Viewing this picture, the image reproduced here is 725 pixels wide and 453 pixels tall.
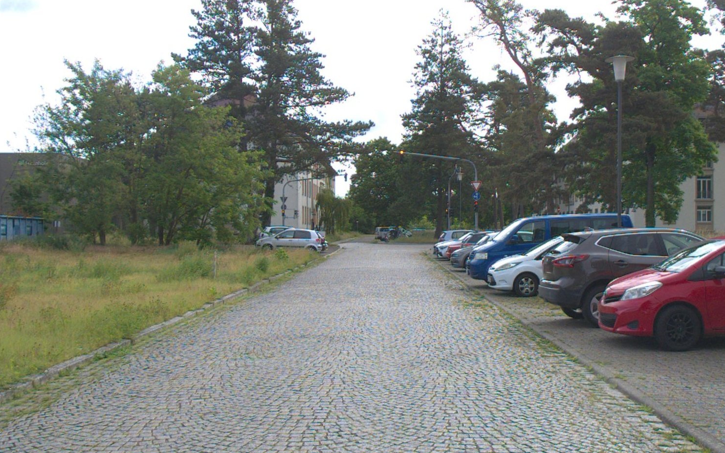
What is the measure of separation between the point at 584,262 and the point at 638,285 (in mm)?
2383

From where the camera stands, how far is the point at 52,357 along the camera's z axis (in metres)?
9.33

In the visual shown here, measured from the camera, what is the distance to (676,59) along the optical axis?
58967 mm

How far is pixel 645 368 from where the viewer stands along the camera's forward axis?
9.07m

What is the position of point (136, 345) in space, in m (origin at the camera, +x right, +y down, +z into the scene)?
(-3.23, 1.62, 11.40)

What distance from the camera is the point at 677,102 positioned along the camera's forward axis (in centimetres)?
5504

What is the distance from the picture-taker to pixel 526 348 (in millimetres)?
10898

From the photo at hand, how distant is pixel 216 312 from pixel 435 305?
451 cm

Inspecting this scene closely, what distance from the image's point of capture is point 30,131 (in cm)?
4356

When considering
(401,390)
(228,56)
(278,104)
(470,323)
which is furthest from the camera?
(278,104)

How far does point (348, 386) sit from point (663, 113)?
42105mm

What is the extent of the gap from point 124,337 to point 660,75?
1974 inches

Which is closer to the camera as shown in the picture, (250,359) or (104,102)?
(250,359)

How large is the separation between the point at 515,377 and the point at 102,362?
5.09m

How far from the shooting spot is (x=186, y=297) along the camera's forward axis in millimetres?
16545

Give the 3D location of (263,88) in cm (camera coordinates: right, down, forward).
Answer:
(-780, -1038, 6262)

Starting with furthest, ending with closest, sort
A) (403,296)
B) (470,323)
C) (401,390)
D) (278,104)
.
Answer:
(278,104) → (403,296) → (470,323) → (401,390)

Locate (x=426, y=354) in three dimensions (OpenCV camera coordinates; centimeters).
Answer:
(80, 154, 994)

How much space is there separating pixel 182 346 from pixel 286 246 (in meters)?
26.9

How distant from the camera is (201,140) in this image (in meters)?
43.5

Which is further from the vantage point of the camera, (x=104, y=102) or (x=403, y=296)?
(x=104, y=102)

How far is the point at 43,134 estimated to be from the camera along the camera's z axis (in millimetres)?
43925

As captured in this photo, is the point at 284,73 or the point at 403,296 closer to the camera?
the point at 403,296
